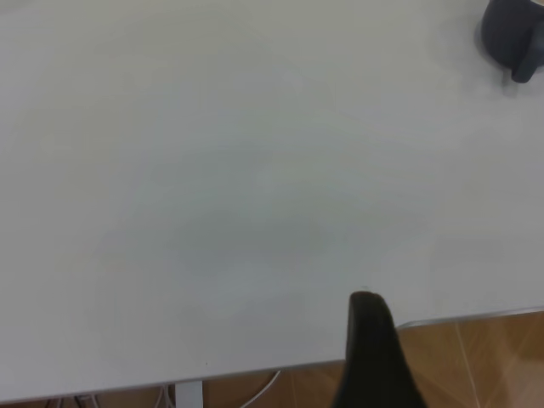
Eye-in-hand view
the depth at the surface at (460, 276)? 458 mm
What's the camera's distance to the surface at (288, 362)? 432 mm
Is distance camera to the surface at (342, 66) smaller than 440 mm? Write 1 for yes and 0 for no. 0
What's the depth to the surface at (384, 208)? 489 mm
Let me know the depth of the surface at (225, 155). 522 mm
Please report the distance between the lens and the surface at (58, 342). 447 mm
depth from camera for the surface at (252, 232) 484 mm
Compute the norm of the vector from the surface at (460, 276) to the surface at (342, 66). 255 mm
